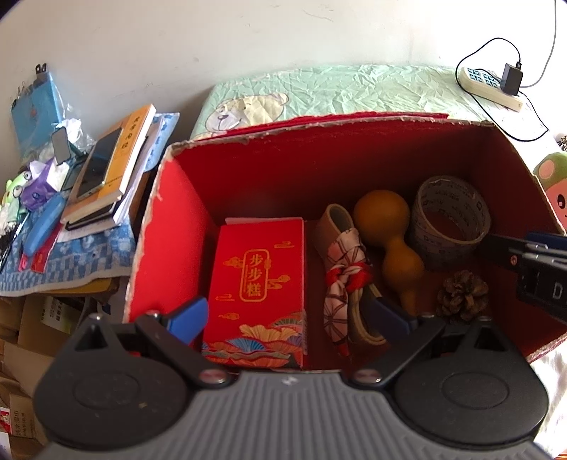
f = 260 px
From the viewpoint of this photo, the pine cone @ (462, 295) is 18 cm away.
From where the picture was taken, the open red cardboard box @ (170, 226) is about 18 cm away.
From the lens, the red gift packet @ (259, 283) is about 21 cm away.
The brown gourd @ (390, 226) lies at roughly 22 cm from the camera.
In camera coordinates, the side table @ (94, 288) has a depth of 29 cm.
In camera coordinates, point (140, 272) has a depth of 14 cm.
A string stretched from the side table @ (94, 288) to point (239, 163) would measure 29 cm.
